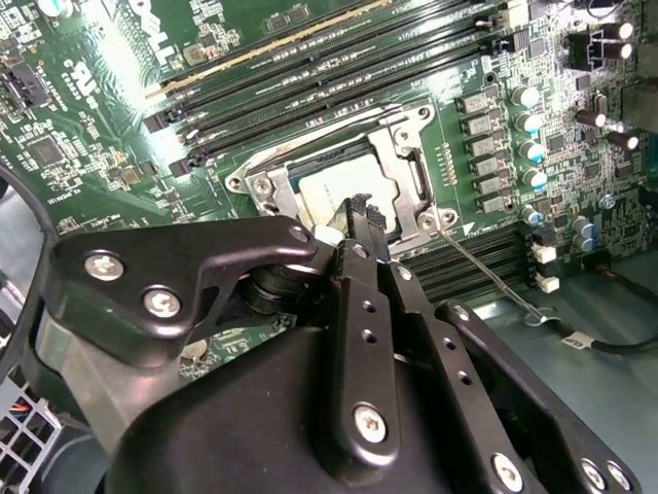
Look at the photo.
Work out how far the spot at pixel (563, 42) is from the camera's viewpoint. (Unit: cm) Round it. 18
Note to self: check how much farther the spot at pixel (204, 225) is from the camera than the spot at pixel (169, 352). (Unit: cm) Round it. 3
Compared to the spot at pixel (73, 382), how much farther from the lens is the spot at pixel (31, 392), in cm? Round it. 16
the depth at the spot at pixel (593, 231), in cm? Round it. 21
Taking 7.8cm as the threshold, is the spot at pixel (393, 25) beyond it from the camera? yep
